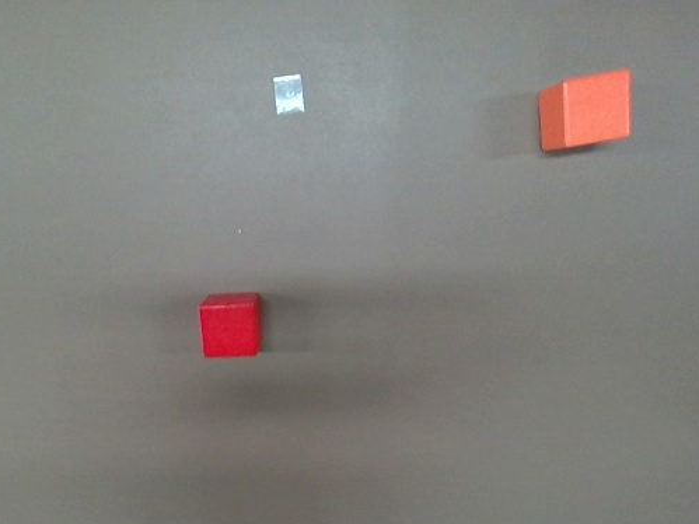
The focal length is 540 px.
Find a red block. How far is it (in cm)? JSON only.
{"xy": [229, 315], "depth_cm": 47.3}
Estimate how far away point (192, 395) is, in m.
0.549
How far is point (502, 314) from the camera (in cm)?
51.0
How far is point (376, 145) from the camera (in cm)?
47.5
